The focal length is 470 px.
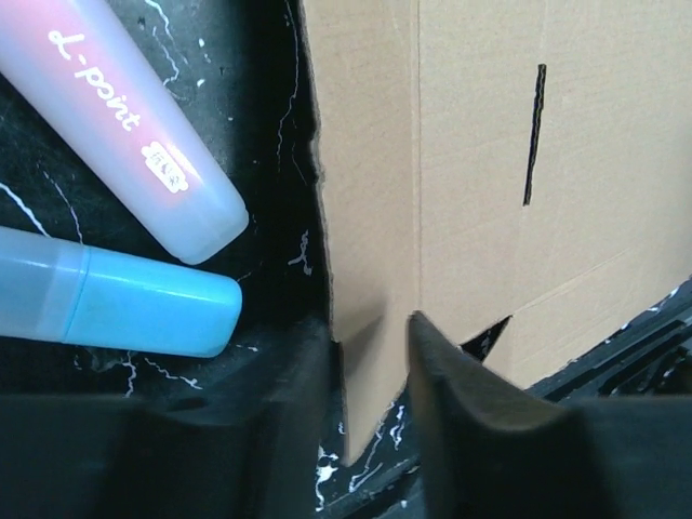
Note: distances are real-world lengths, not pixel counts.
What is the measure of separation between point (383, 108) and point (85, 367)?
0.366 feet

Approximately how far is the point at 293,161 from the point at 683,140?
0.835 ft

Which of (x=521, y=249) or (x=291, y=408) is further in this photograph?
(x=521, y=249)

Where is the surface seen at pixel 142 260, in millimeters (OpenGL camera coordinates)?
(-50, 0, -118)

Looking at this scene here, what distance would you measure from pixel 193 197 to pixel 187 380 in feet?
0.214

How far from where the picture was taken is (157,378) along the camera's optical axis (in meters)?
0.145

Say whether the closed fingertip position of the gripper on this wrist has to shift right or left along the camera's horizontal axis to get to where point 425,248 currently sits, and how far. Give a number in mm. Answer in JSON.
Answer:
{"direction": "right", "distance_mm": 24}

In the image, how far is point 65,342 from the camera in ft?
0.366

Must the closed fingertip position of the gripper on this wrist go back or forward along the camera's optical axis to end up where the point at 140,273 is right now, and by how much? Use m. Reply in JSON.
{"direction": "back", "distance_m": 0.034}

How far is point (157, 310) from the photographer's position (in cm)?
11.8

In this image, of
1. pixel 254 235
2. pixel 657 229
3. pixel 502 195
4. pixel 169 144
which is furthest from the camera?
pixel 657 229

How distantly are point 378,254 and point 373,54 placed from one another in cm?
6.1

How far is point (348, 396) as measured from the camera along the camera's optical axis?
163mm

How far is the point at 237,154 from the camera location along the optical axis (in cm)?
13.1

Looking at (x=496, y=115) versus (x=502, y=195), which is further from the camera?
(x=502, y=195)

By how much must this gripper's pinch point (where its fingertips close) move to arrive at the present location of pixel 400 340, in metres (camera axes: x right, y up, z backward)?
(0.015, -0.013, -0.035)

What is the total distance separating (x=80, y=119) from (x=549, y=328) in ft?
0.817

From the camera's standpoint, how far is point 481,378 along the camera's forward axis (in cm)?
8.7

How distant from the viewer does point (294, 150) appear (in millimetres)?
139

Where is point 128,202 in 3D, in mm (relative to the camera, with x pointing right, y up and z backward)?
(-51, 13, -112)

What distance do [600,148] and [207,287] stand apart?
19.9cm

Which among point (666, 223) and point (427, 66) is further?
point (666, 223)

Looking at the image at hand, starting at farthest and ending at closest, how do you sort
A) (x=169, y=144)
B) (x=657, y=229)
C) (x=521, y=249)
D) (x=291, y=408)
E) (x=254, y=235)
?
(x=657, y=229) → (x=521, y=249) → (x=254, y=235) → (x=169, y=144) → (x=291, y=408)

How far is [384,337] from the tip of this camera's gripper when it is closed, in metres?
0.026

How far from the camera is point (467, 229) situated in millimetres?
192

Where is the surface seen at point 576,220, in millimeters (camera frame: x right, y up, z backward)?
(120, 20, -235)

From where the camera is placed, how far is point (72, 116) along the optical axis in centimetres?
9.7
